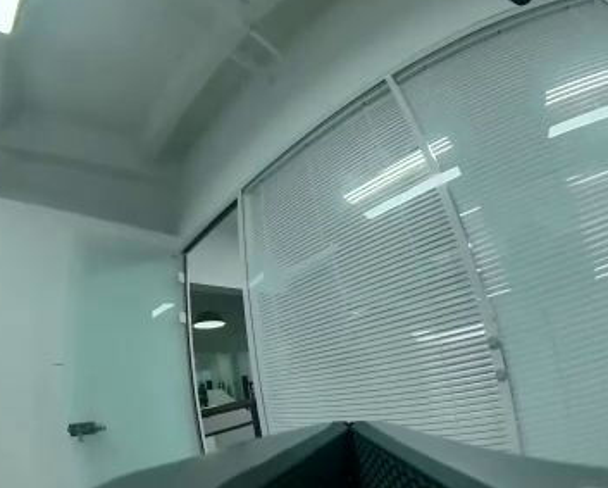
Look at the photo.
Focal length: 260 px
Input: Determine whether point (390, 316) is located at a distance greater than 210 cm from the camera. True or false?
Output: False
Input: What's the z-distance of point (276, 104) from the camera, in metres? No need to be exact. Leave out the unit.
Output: 1.61
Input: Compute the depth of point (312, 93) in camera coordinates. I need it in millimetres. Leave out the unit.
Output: 1390
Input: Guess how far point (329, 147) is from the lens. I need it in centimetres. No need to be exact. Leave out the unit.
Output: 127
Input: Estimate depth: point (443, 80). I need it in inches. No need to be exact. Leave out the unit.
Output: 36
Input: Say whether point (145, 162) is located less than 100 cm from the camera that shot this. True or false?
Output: False
